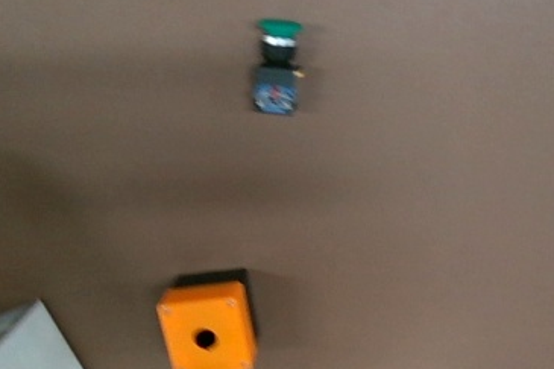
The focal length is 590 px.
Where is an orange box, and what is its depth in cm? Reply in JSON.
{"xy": [207, 322], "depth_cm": 53.3}
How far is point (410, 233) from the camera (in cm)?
57.8
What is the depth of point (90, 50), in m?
0.516
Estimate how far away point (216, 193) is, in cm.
56.0
